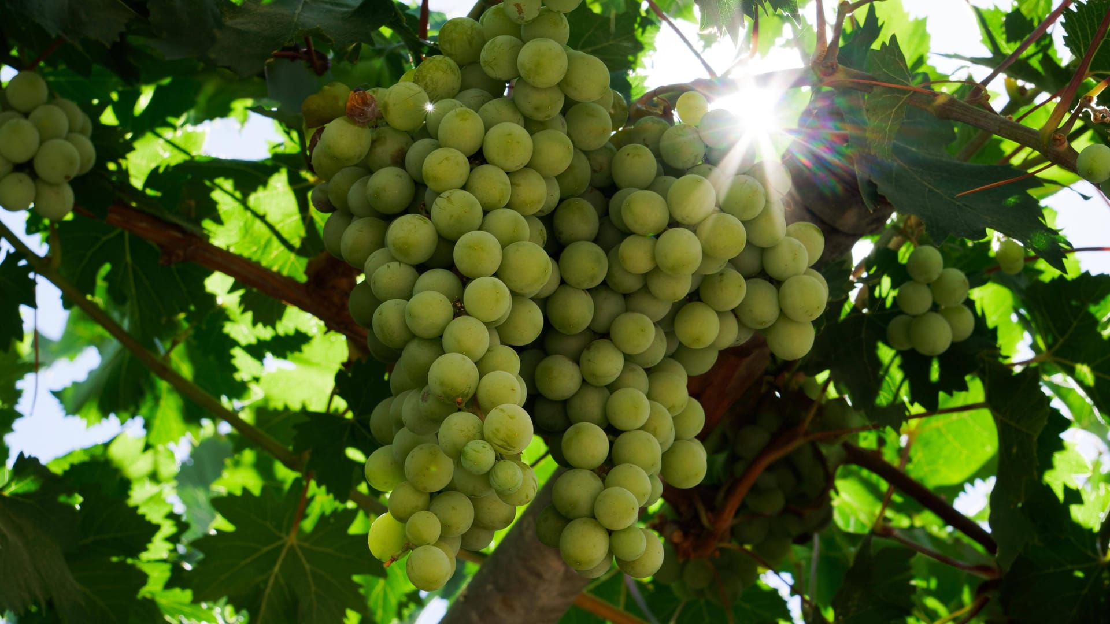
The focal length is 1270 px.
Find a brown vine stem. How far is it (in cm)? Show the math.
Location: (233, 268)
Endpoints: (78, 210), (364, 327)
Apparent span = sqrt((364 - 78)^2 + (327 - 210)^2) = 309 px
Actual span: about 14.5 cm
Depth = focal length * actual span / apparent span = 1270 * 14.5 / 309 = 59.6 cm
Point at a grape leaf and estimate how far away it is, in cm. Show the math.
Location: (1013, 452)
Endpoints: (1005, 565), (1016, 374)
Apparent span = sqrt((1016 - 1005)^2 + (565 - 374)^2) = 191 px
Actual span: about 8.7 cm
Depth = focal length * actual span / apparent span = 1270 * 8.7 / 191 = 57.8 cm
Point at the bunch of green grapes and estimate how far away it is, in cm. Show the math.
Location: (766, 500)
Endpoints: (697, 597), (819, 386)
Apparent span = sqrt((819 - 697)^2 + (597 - 386)^2) = 244 px
Actual span: about 12.0 cm
Depth = focal length * actual span / apparent span = 1270 * 12.0 / 244 = 62.5 cm
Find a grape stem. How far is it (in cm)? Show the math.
Location: (919, 494)
Endpoints: (843, 443), (997, 546)
Apparent span = sqrt((997 - 843)^2 + (546 - 443)^2) = 185 px
Actual span: about 9.1 cm
Depth = focal length * actual span / apparent span = 1270 * 9.1 / 185 = 62.5 cm
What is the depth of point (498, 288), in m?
0.382
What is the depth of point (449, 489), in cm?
37.9
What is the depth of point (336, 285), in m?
0.587
